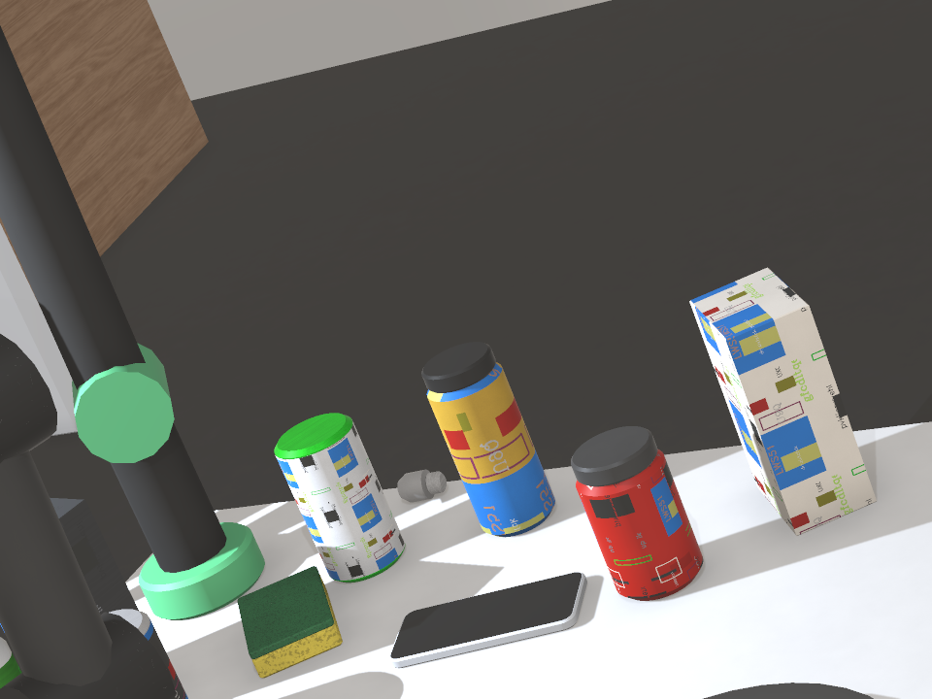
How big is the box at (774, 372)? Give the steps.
Real size ≈ 18.5 cm
Edge pixels: (740, 278), (829, 522)
Size in pixels = √((829 - 740)² + (522 - 278)²) = 260 px
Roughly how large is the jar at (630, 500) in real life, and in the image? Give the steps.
Real size ≈ 12.2 cm
Edge pixels: (605, 432), (667, 596)
Size in pixels = √((667 - 605)² + (596 - 432)²) = 175 px
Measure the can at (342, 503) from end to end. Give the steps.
Real size ≈ 13.3 cm
Edge pixels: (306, 421), (375, 576)
Size in pixels = √((375 - 306)² + (576 - 421)²) = 170 px
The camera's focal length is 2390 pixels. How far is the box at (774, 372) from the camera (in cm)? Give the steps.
Distance = focal length × real size / size in pixels = 2390 × 18.5 / 260 = 170.1 cm
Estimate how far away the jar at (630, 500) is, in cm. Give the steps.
Distance = focal length × real size / size in pixels = 2390 × 12.2 / 175 = 166.6 cm
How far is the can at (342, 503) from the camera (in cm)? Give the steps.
Distance = focal length × real size / size in pixels = 2390 × 13.3 / 170 = 187.0 cm
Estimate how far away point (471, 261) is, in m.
5.051
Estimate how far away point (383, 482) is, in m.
4.167
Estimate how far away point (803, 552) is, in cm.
166.8
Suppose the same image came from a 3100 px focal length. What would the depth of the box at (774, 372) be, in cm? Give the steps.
Distance = focal length × real size / size in pixels = 3100 × 18.5 / 260 = 220.6 cm
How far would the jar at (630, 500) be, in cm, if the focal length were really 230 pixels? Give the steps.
Distance = focal length × real size / size in pixels = 230 × 12.2 / 175 = 16.0 cm
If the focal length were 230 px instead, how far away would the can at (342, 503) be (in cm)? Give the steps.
Distance = focal length × real size / size in pixels = 230 × 13.3 / 170 = 18.0 cm
